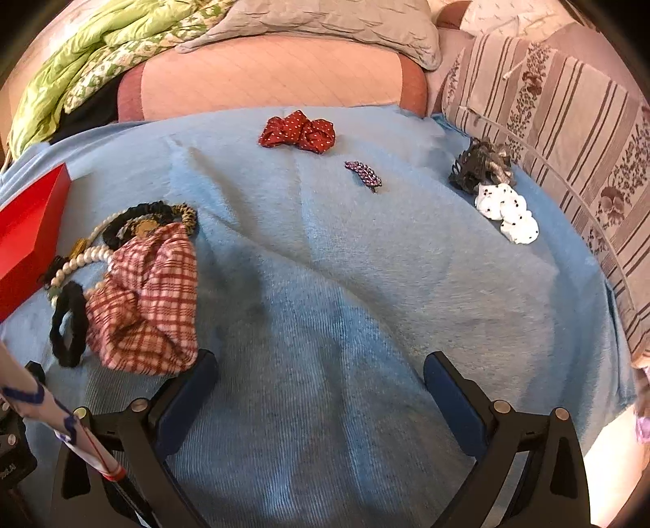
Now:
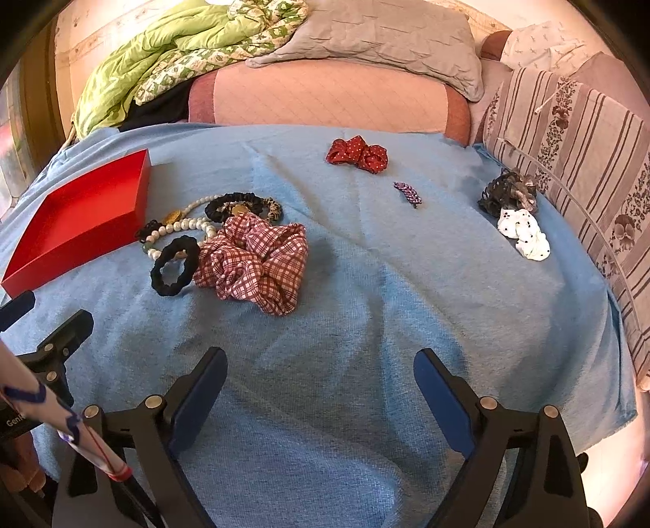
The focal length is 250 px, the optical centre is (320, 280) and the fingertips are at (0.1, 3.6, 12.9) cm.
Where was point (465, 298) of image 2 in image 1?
[456, 314]
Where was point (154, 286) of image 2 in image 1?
[55, 353]
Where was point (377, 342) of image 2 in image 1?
[338, 414]
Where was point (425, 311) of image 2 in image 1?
[401, 357]
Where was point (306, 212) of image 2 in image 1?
[227, 218]
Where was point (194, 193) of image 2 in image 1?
[105, 210]
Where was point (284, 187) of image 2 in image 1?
[203, 186]
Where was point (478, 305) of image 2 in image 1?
[474, 321]
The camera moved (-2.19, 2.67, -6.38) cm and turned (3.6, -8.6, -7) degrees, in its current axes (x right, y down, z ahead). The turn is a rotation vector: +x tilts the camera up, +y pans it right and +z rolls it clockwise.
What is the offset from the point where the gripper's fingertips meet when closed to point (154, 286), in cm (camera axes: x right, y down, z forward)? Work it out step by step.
Same point in image 1: (55, 353)
Lens distortion: too large to triangulate
Estimated depth ≈ 16.3 cm
Right of the camera ≈ -12.9 cm
Down from the camera ≈ 0.5 cm
Offset = (right, down, depth) - fingertips = (-12.9, 0.5, 16.3) - (0.1, 3.6, 12.9) = (-13.0, -3.1, 3.4) cm
If I closed now, would that point be between the fingertips? no
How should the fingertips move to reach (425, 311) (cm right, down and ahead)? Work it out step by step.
Same point in image 1: (401, 357)
Lens distortion: small
Corrected for the turn = (401, 357) rotated by (-3.6, 8.6, 7) degrees = (435, 393)
Disparity in y = 393 - 311 = 82 px
Pixels from centre = 393 - 280 = 113 px
Depth = (focal length × move down - pixels from centre × move ahead) / disparity = (250 × 2.67 - 113 × (-6.38)) / 82 = (667.5 - (-720.94)) / 82 = 1388.44 / 82 = 16.9 cm
Right of the camera ≈ 7.7 cm
Down from the camera ≈ 2.3 cm
Offset = (right, down, depth) - fingertips = (7.7, 2.3, 16.9) - (0.1, 3.6, 12.9) = (7.6, -1.3, 4.0) cm
If I closed now, would that point be between the fingertips? no
